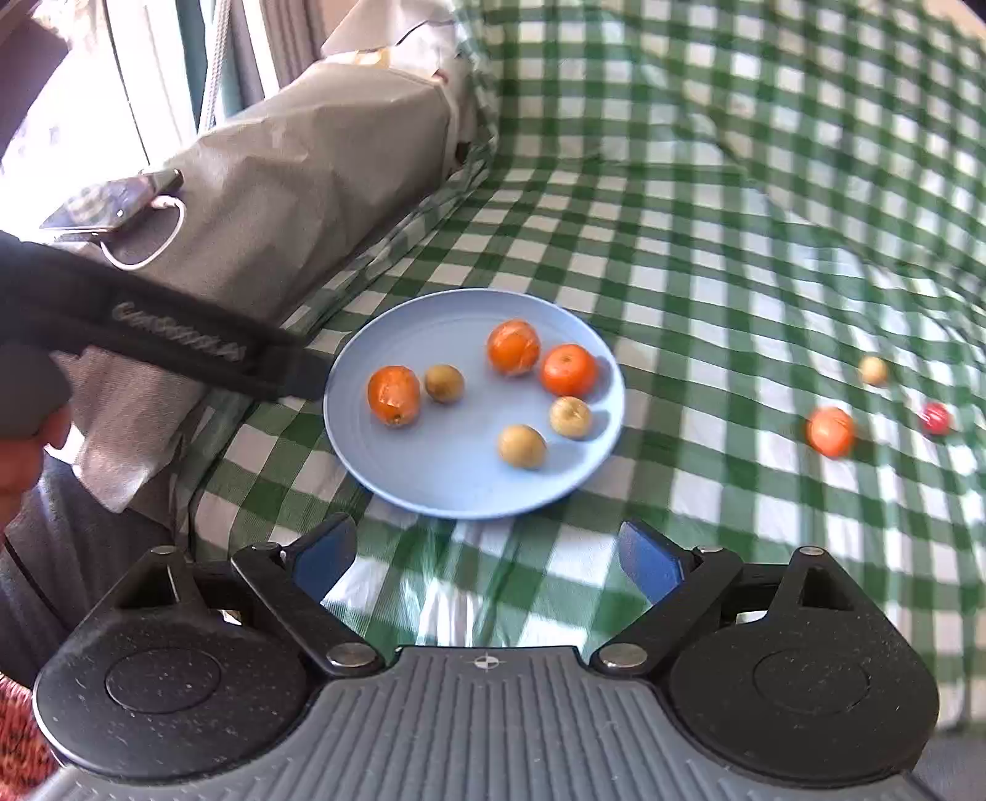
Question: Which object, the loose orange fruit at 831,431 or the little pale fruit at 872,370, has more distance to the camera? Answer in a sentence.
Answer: Looking at the loose orange fruit at 831,431 and the little pale fruit at 872,370, the one further back is the little pale fruit.

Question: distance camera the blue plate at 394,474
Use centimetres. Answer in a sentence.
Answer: The distance from the camera to the blue plate at 394,474 is 27.3 cm.

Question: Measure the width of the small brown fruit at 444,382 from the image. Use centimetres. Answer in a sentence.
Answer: Width-wise, the small brown fruit at 444,382 comes in at 2.6 cm.

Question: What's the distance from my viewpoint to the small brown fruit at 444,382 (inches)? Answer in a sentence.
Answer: Measured from the camera, the small brown fruit at 444,382 is 11.8 in away.

